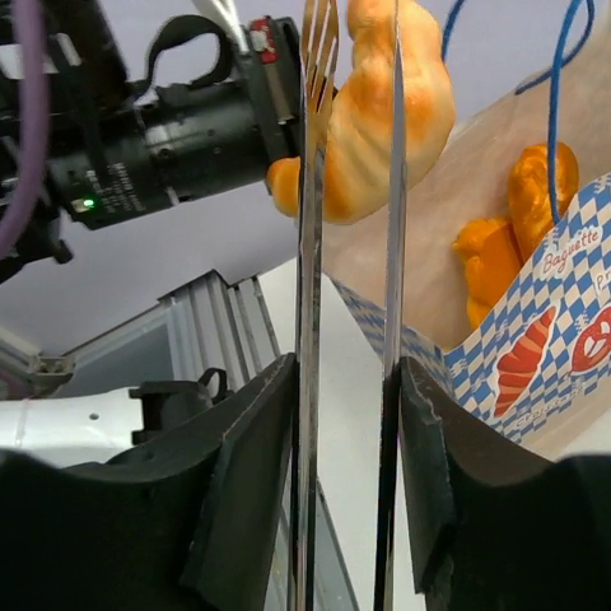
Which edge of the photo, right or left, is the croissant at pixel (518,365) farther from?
Left
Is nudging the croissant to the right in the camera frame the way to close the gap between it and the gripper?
No
